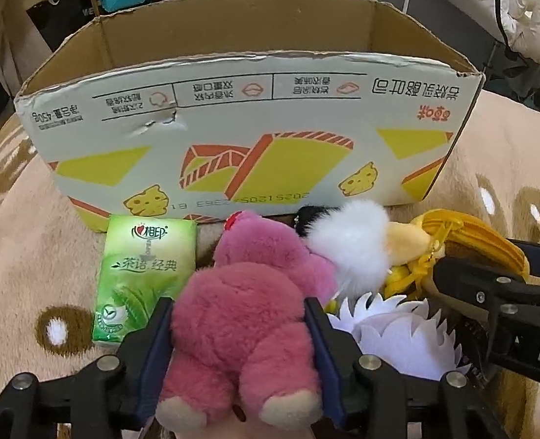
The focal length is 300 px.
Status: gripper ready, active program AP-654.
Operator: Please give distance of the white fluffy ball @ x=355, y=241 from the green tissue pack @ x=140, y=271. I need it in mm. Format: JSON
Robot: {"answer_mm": 112}
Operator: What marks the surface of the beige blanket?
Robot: The beige blanket has brown and white spots.
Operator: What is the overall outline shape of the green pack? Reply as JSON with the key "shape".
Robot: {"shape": "rectangular"}
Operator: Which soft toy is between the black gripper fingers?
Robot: The pink plush toy is between the black gripper fingers.
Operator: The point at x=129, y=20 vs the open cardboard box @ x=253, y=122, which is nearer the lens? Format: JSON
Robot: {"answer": "open cardboard box @ x=253, y=122"}
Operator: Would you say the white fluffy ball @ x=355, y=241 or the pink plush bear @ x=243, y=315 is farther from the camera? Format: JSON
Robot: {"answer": "white fluffy ball"}
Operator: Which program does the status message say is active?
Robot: The active program is AP-654.
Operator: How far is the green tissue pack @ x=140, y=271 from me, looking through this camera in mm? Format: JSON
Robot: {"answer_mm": 144}
